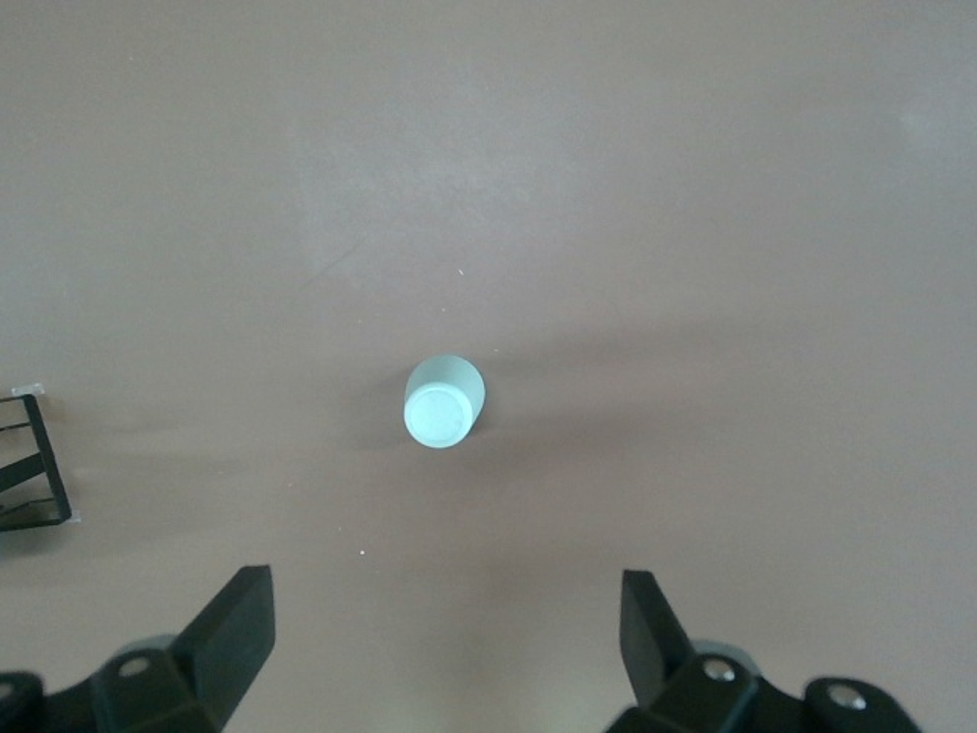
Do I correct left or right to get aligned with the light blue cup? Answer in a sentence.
To center on the light blue cup, the arm must translate left.
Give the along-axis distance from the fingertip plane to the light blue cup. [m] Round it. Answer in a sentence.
Along the gripper's pointing direction, the light blue cup lies ahead of the fingertips by 0.32m.
